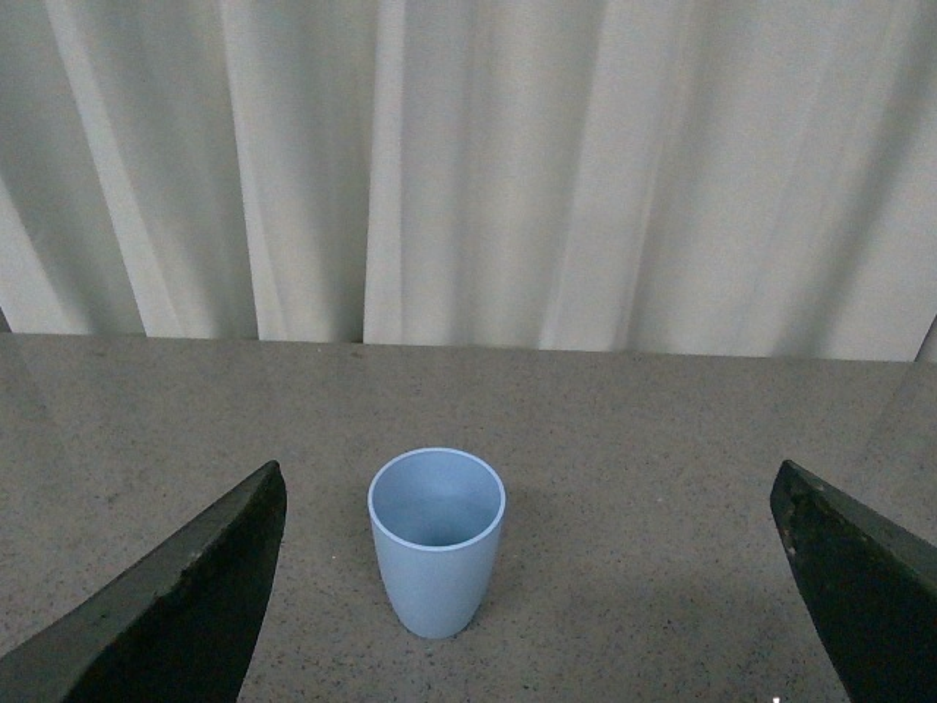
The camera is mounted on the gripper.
Measured at the fingertips, my distance to the blue cup located at (x=437, y=501) is 0.290 m.
